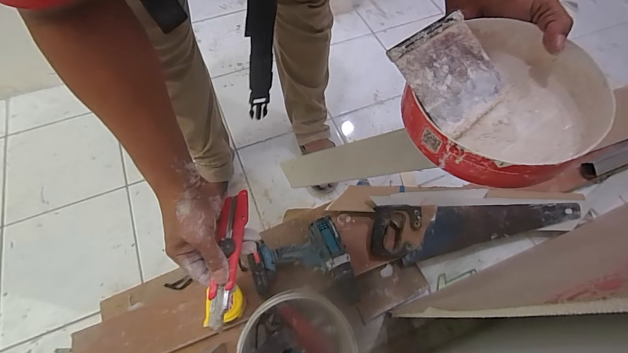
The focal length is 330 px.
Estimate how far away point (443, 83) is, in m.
0.321
